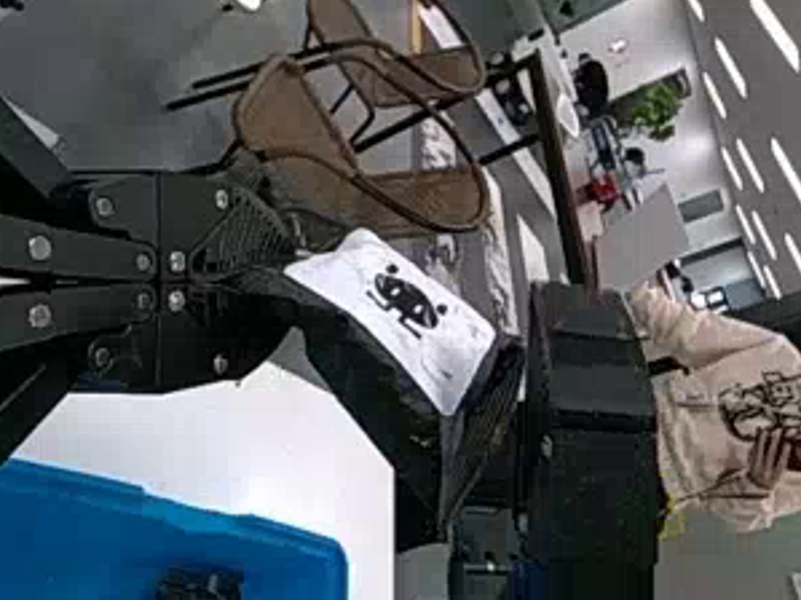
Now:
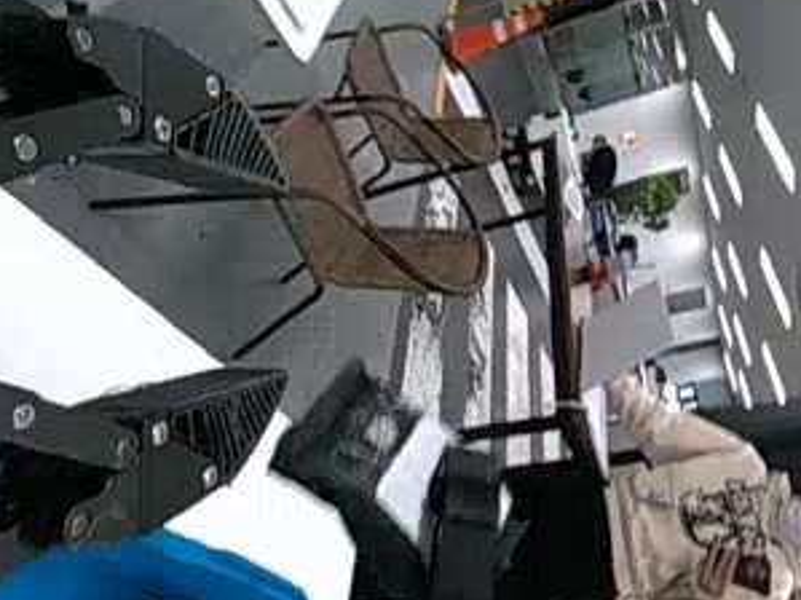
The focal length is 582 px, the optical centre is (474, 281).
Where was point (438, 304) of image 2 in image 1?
[450, 248]
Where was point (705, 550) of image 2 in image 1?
[750, 443]
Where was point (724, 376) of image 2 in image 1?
[751, 275]
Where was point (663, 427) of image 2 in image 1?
[692, 332]
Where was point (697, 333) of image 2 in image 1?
[718, 237]
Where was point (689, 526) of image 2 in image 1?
[731, 422]
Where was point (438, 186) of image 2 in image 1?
[429, 127]
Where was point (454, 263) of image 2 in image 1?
[455, 202]
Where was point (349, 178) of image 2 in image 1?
[334, 132]
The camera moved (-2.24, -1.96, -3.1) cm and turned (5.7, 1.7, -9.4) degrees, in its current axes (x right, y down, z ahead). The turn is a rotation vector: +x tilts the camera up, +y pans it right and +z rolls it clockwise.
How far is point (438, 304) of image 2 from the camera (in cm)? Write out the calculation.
Match in image 1: (450, 248)
Lens distortion: small
Corrected for the turn = (450, 248) rotated by (-5.7, -1.7, 9.4) degrees = (434, 301)
Disparity in x = 434 − 438 = -4 px, too small to triangulate
Depth ≈ 333.3 cm
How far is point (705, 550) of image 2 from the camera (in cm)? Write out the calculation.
Match in image 1: (750, 443)
Lens distortion: small
Corrected for the turn = (750, 443) rotated by (-5.7, -1.7, 9.4) degrees = (703, 548)
Disparity in x = 703 − 705 = -2 px, too small to triangulate
Depth ≈ 148.2 cm
